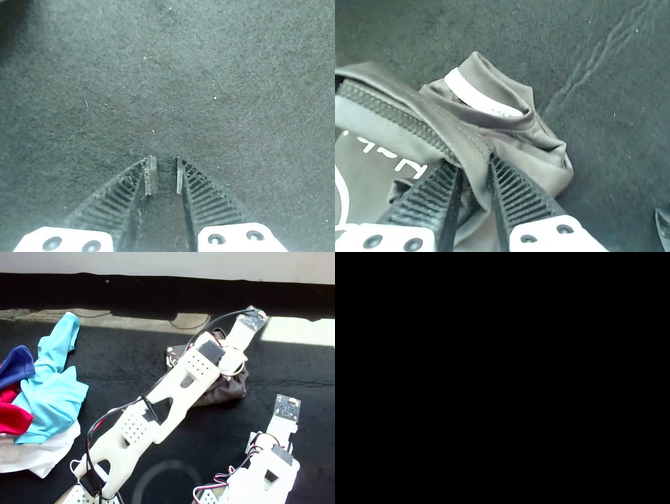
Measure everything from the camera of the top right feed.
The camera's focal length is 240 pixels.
The camera depth at the spot at pixel column 460, row 37 is 184 mm.
The 3D distance between the spot at pixel column 347, row 24 and the spot at pixel column 431, row 243 comes to 186 mm.
In this photo, of the spot at pixel column 431, row 243 and the spot at pixel column 347, row 24, the one closer to the camera is the spot at pixel column 431, row 243.
Of the pair the spot at pixel column 432, row 183 and the spot at pixel column 651, row 55, the one farther out is the spot at pixel column 651, row 55.
